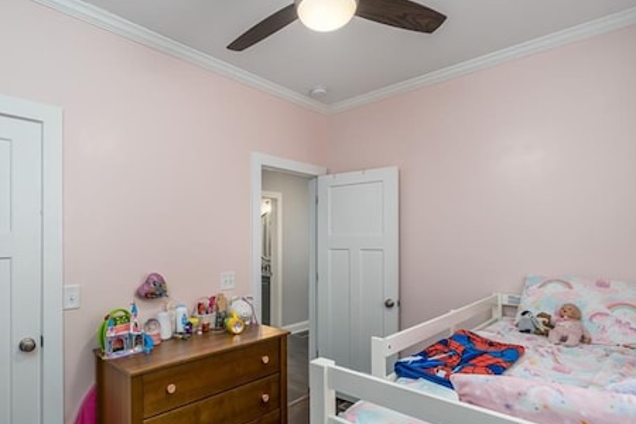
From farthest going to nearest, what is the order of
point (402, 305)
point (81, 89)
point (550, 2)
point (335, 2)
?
1. point (402, 305)
2. point (550, 2)
3. point (81, 89)
4. point (335, 2)

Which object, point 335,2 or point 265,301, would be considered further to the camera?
point 265,301

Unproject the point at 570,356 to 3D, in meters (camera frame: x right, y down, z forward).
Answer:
(1.16, 0.68, 1.86)

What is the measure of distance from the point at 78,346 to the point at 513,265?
2668mm

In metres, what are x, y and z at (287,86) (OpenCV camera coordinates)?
(-0.27, -0.99, 3.01)

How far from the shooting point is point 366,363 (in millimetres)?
2979

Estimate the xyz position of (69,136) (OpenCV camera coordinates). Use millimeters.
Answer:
(-1275, -387, 1764)

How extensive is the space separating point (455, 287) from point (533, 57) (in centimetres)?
158

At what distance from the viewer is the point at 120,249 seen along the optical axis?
6.32 feet

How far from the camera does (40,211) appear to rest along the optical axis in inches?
63.8

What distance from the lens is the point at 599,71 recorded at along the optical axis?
7.94 feet

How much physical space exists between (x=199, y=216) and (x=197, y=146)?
0.47m

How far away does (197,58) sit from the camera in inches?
94.3

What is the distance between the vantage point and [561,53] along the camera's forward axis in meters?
2.52

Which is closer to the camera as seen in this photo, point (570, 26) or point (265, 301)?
point (570, 26)

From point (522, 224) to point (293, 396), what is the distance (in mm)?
2190

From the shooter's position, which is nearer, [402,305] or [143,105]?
[143,105]

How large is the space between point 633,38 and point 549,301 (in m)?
1.52

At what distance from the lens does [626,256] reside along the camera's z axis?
2.29 m

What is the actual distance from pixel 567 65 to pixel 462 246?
125cm

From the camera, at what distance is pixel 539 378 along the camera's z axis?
159 centimetres

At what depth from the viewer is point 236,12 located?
201 cm

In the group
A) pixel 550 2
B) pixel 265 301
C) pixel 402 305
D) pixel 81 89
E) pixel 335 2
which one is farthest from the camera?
pixel 265 301
